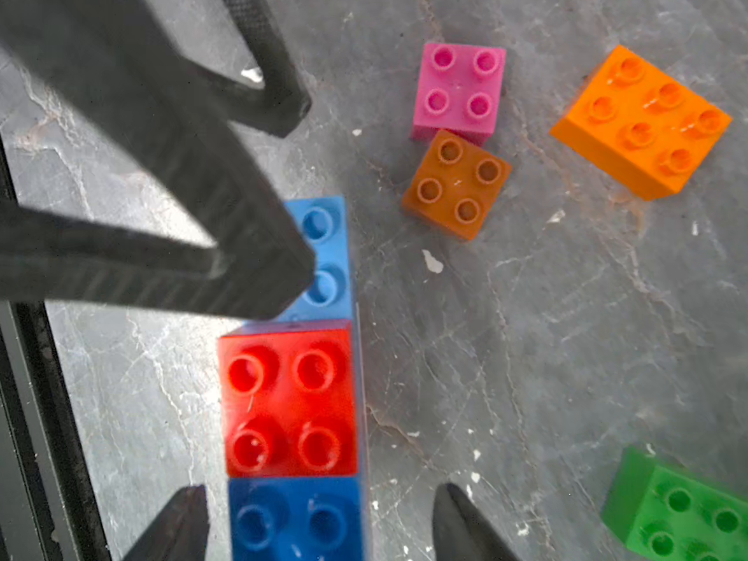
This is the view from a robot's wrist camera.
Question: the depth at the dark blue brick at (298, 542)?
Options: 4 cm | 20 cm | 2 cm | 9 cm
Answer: 9 cm

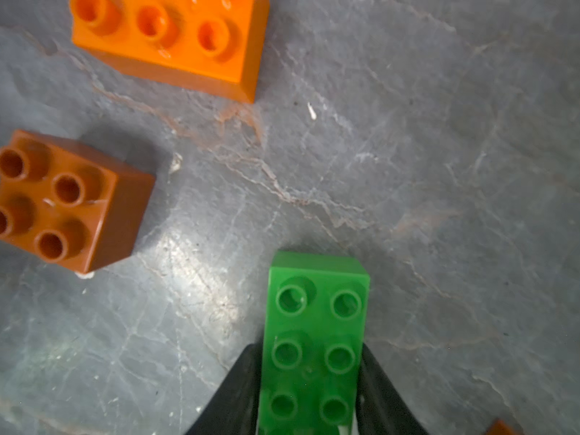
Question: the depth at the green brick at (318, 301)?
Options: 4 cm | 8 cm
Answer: 8 cm

